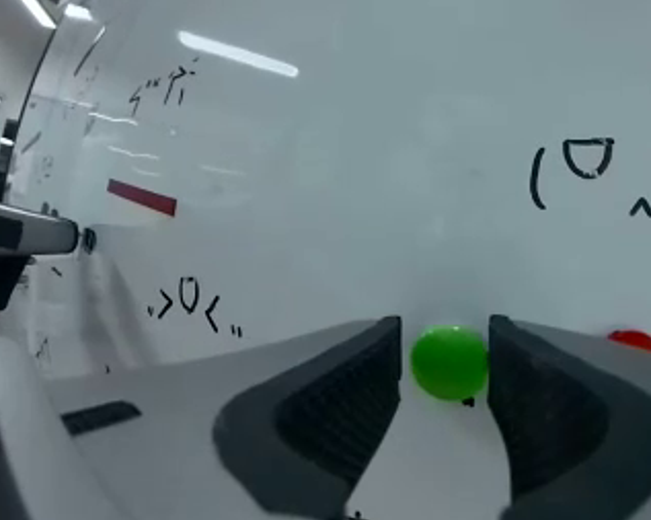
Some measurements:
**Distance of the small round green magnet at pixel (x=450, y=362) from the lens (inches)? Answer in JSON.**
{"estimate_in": 4}

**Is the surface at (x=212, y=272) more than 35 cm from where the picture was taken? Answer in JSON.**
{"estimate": false}

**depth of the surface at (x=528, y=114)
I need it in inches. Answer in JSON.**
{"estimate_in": 4}

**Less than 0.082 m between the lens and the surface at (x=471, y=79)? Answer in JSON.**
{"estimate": false}

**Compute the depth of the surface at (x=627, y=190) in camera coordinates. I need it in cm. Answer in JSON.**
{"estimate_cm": 7}

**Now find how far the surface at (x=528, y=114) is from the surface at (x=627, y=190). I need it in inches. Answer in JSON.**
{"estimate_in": 2}

